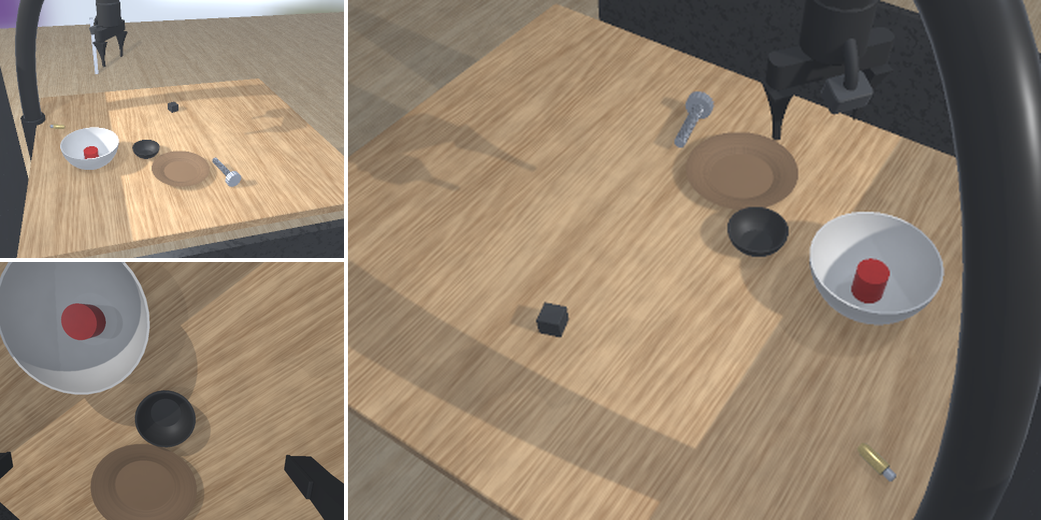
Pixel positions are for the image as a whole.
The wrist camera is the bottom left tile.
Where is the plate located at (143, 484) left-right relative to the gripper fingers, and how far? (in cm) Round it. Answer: 4 centimetres to the left
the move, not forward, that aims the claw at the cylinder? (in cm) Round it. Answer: 11 centimetres to the left and 4 centimetres up
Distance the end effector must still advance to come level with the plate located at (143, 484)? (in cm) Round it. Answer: 32 centimetres
